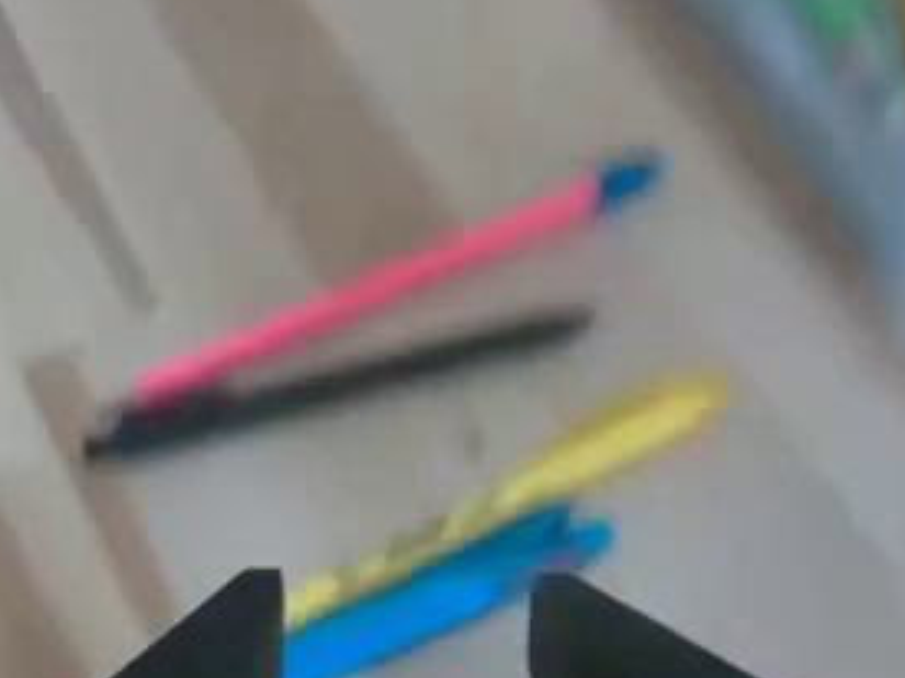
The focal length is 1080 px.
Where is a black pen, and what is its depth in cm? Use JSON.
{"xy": [199, 416], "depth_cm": 28.2}
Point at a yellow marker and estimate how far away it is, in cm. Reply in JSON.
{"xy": [676, 406], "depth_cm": 28.8}
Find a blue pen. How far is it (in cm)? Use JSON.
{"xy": [485, 574], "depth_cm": 26.4}
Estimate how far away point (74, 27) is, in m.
0.342
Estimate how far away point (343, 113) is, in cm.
33.4
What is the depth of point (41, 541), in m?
0.272
